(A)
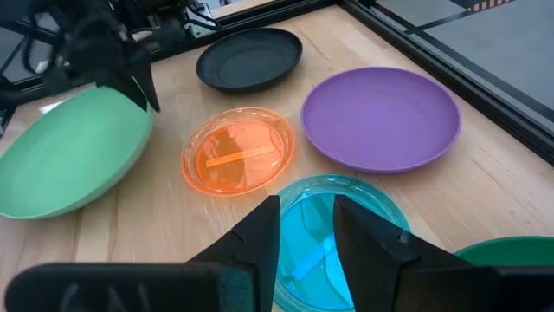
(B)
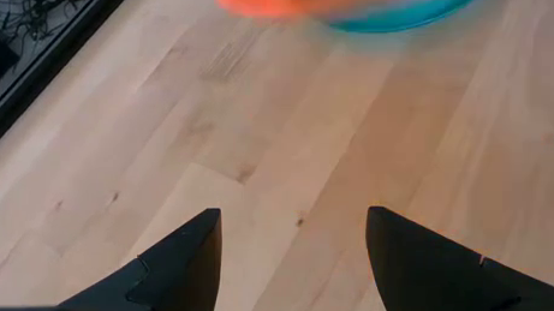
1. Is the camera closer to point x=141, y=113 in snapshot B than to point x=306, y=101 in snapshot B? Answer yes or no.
No.
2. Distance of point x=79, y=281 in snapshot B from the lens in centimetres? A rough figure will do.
About 25 cm.
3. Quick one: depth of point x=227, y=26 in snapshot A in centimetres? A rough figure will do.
About 63 cm.
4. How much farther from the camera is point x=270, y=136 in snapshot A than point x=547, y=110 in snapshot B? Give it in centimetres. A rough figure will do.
18 cm.
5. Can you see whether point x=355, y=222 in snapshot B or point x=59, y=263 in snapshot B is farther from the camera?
Point x=59, y=263 in snapshot B.
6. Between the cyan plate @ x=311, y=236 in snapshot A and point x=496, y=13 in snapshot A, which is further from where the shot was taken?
Point x=496, y=13 in snapshot A.
